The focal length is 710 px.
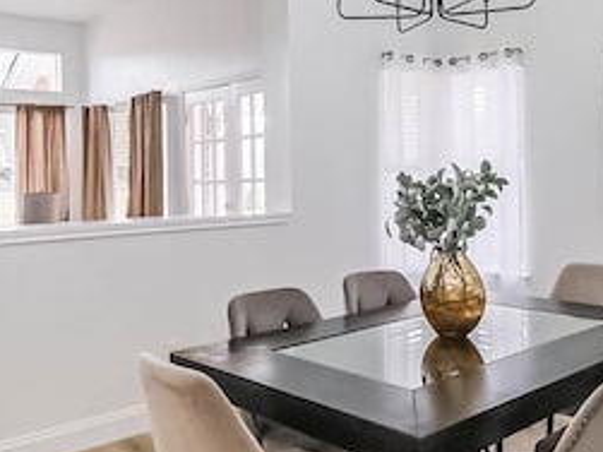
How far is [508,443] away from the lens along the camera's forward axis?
3389 mm

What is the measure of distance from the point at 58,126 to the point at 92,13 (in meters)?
1.25

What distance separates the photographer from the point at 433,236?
229cm

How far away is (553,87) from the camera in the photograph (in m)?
4.21

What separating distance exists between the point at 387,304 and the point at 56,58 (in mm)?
5913

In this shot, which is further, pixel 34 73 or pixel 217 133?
pixel 34 73

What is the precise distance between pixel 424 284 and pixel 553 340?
1.52 feet

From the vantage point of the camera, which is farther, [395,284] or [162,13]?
[162,13]

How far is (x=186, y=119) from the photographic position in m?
6.14

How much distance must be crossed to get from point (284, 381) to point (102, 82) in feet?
20.1

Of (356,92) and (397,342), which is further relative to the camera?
(356,92)

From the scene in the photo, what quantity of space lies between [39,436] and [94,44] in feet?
16.7

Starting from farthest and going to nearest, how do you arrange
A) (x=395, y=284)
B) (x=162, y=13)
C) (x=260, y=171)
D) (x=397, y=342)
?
(x=162, y=13)
(x=260, y=171)
(x=395, y=284)
(x=397, y=342)

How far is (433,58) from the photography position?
16.0 feet

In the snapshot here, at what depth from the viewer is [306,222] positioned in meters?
4.33

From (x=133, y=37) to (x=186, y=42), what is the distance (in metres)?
1.09

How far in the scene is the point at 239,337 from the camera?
8.45 ft

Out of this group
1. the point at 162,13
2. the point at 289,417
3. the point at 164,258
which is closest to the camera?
the point at 289,417

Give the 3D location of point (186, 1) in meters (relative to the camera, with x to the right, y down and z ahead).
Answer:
(-0.95, -1.90, 6.00)

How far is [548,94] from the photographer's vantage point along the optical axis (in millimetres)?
4235

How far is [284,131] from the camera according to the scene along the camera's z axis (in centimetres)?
425

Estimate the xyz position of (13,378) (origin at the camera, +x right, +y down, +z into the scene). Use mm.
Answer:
(-1289, 676, 3502)

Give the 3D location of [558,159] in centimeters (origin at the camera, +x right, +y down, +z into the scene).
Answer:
(159, -41, 422)
